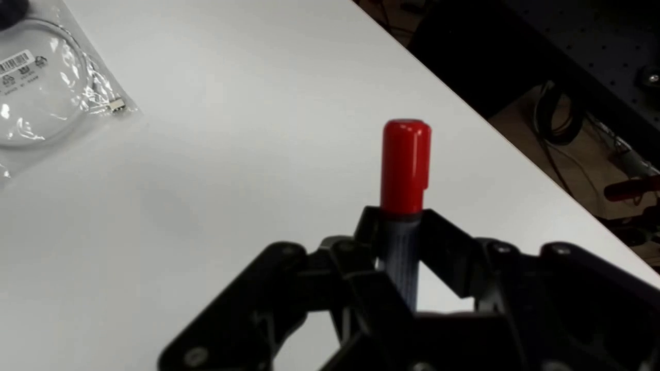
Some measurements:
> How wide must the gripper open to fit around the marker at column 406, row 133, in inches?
0.7 inches
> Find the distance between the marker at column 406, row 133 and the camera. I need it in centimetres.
14.8 centimetres
